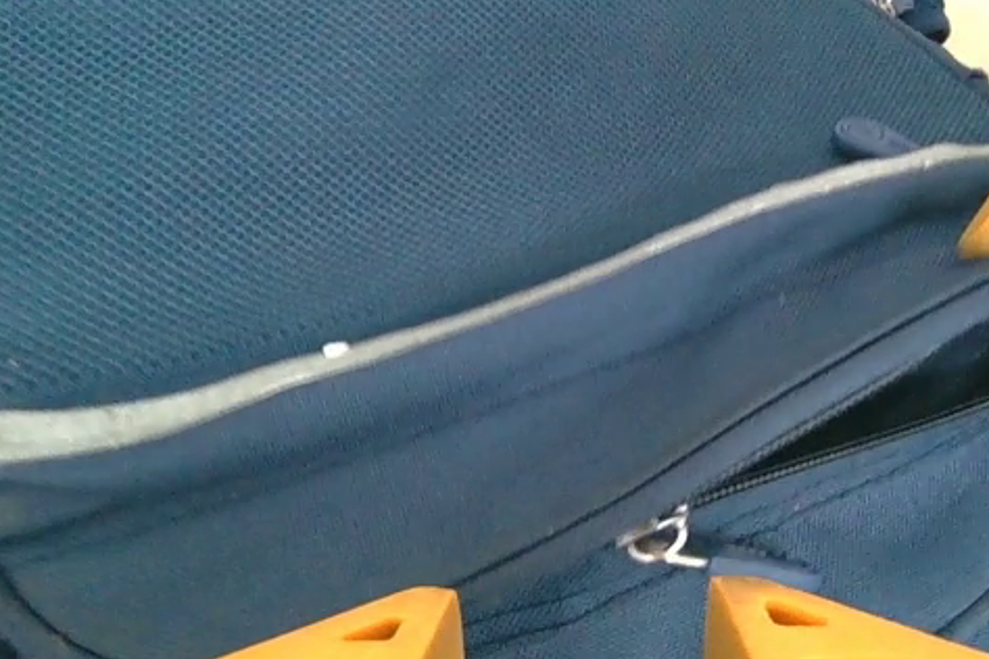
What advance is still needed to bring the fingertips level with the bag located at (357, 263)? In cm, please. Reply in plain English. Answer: Approx. 6.8 cm.
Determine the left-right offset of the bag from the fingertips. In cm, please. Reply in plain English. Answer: Just about 4.0 cm to the left.
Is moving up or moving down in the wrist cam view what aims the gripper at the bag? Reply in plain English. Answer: Needs to go up.
